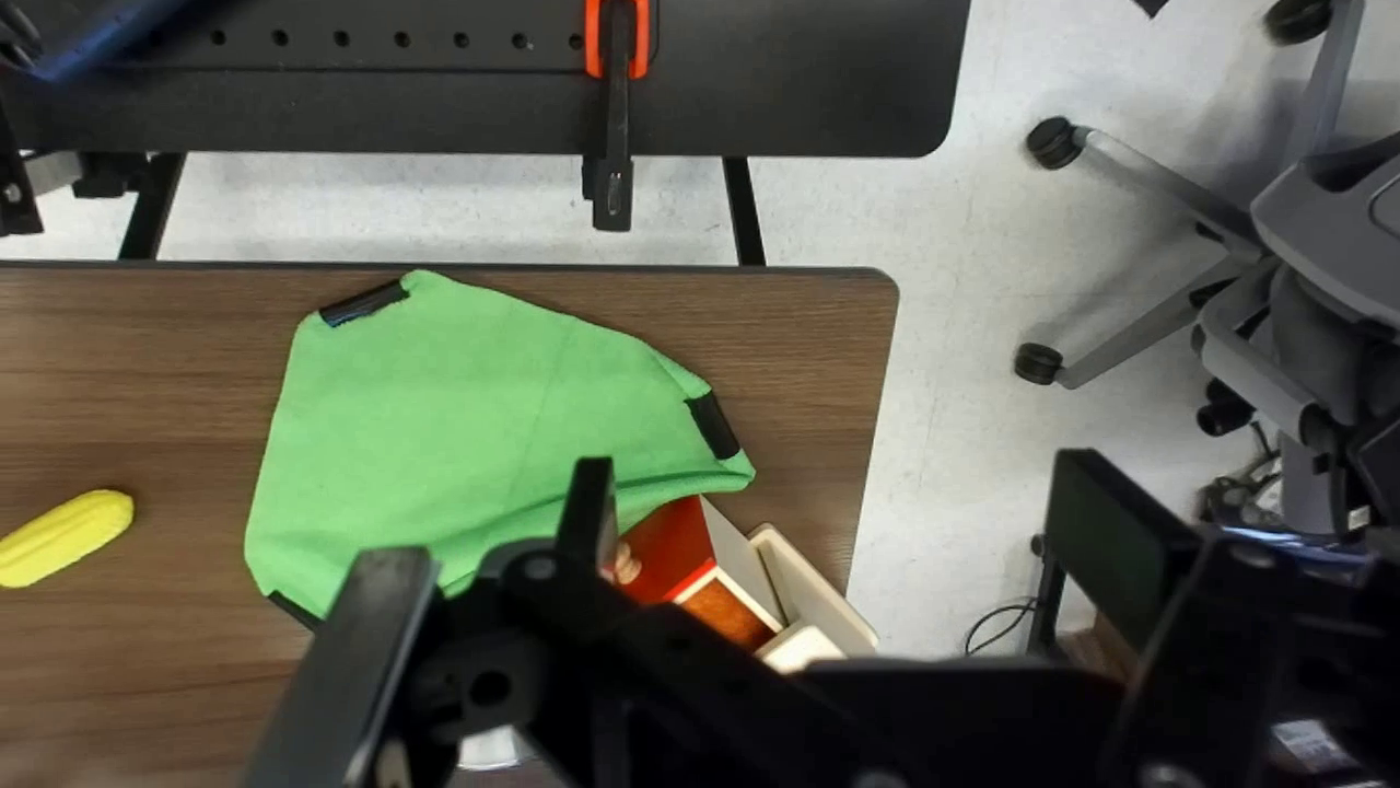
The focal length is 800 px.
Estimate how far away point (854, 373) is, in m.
0.51
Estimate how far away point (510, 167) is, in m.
1.09
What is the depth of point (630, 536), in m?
0.53
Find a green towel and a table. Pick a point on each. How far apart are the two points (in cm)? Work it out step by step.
Green towel: pixel (438, 410), depth ≈ 48.3 cm
Table: pixel (813, 344), depth ≈ 50.0 cm
Gap in the image plane ≈ 23.2 cm
Depth gap = 50.0 - 48.3 = 1.7 cm
Distance = √(gap in the image plane² + depth gap²) = √(23.2² + 1.7²) = 23.3 cm
